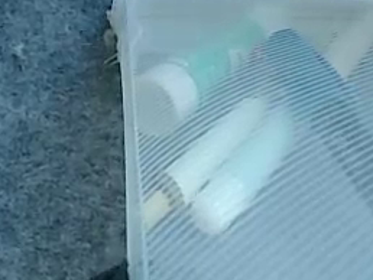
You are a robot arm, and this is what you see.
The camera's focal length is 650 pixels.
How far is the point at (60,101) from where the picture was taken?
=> 25.7 centimetres
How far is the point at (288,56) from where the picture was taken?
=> 25.6 centimetres
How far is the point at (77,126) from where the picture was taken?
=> 25.6 centimetres
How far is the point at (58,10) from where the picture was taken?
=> 26.3 centimetres
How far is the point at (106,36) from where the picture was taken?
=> 26.3 centimetres
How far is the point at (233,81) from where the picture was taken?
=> 25.1 centimetres
